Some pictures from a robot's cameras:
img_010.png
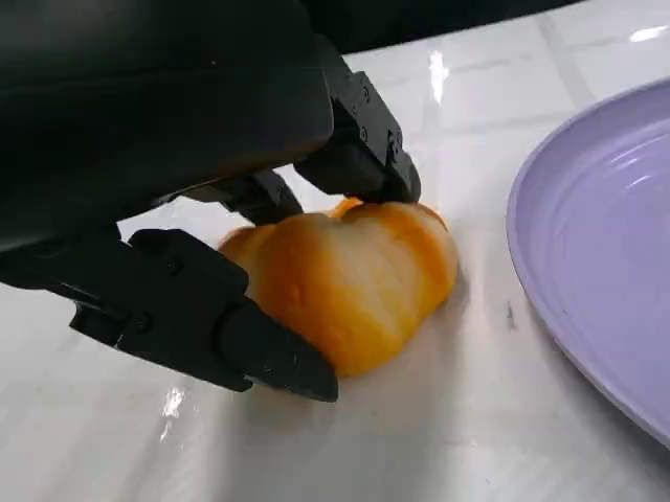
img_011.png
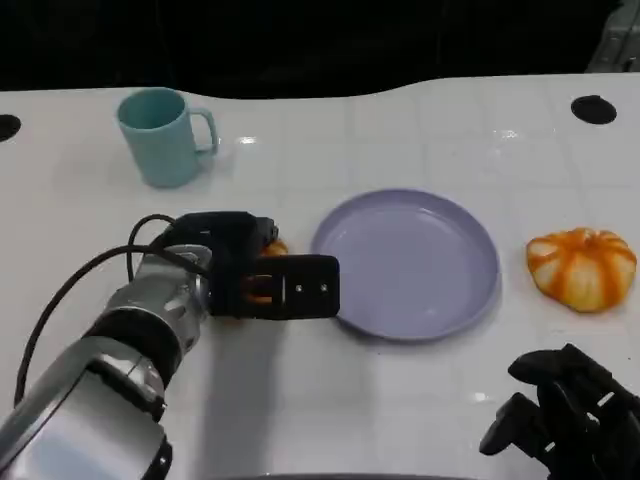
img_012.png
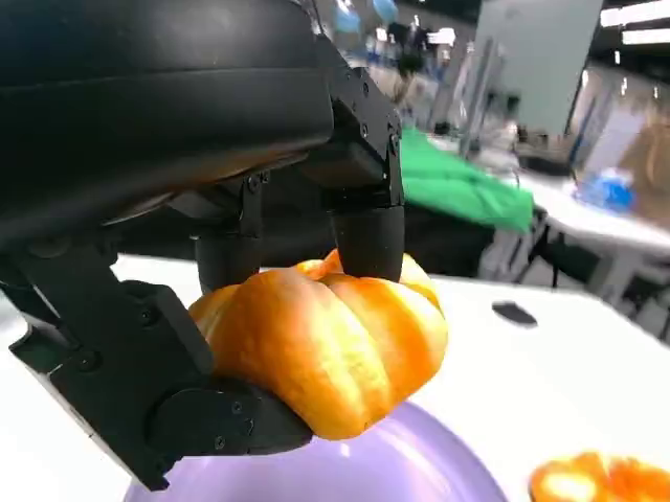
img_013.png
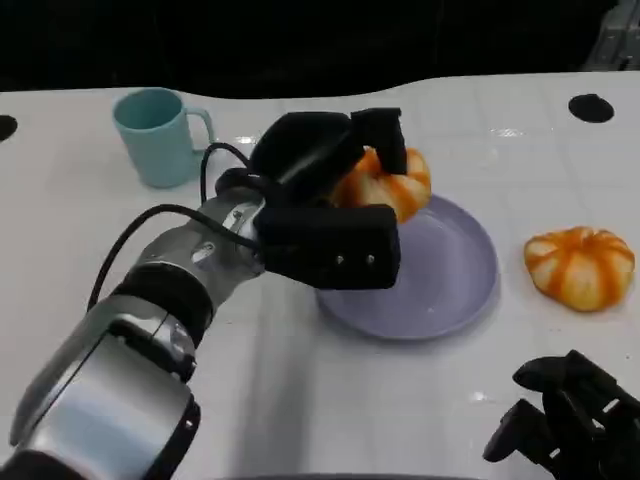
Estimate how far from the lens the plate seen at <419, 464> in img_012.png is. 10.1 inches.
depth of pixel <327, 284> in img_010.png 4.9 inches.
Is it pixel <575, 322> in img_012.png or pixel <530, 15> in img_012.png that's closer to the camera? Pixel <575, 322> in img_012.png.
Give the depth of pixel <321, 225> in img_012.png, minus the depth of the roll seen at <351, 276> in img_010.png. 21.3 inches.
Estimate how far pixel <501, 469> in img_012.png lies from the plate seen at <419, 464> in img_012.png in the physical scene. 2.6 inches.
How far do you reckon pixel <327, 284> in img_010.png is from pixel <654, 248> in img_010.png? 4.9 inches.
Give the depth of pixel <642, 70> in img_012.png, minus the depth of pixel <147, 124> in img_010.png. 174.7 inches.
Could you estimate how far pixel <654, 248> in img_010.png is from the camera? 6.0 inches.
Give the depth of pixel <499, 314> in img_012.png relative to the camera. 19.5 inches.
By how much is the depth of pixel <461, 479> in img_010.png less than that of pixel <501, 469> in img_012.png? 6.2 inches.
